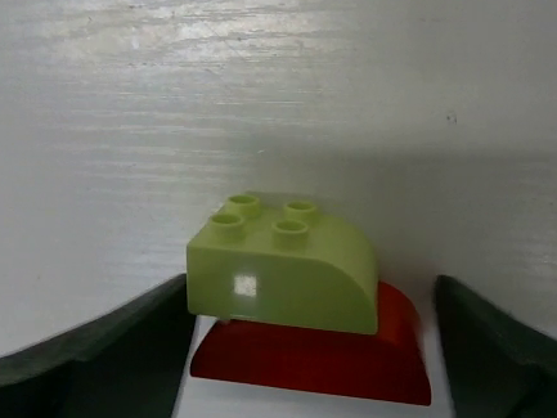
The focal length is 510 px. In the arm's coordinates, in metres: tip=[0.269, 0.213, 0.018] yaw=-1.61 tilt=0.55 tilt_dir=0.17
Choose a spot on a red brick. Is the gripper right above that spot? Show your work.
Red brick: pixel (310, 362)
Spot straight below the gripper: (314, 288)
Gap right in the image ≈ 0.004 m
Gap up in the image ≈ -0.007 m
Image right, in the arm's axes = (cos(yaw), sin(yaw)) = (cos(-1.61), sin(-1.61)) = (-0.039, -0.999)
Image up, in the arm's axes = (-sin(yaw), cos(yaw)) = (0.999, -0.039)
Move = gap right × image right + gap up × image up = 0.004 × (-0.039, -0.999) + (-0.007) × (0.999, -0.039) = (-0.007, -0.004) m
New position = tip + move = (0.269, 0.213) + (-0.007, -0.004) = (0.262, 0.209) m
Distance to move = √((-0.007)² + (-0.004)²) = 0.008 m
Lined up (within 0.02 m)? 0.008 < 0.02, so yes
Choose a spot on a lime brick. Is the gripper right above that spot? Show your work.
Lime brick: pixel (281, 260)
Spot straight below the gripper: (314, 288)
Gap right in the image ≈ -0.002 m
Gap up in the image ≈ 0.022 m
Image right, in the arm's axes = (cos(yaw), sin(yaw)) = (cos(-1.61), sin(-1.61)) = (-0.039, -0.999)
Image up, in the arm's axes = (-sin(yaw), cos(yaw)) = (0.999, -0.039)
Move = gap right × image right + gap up × image up = -0.002 × (-0.039, -0.999) + 0.022 × (0.999, -0.039) = (0.022, 0.001) m
New position = tip + move = (0.269, 0.213) + (0.022, 0.001) = (0.291, 0.214) m
Distance to move = √(0.022² + 0.001²) = 0.022 m
Lined up (within 0.02 m)? 0.022 ≥ 0.02, so no
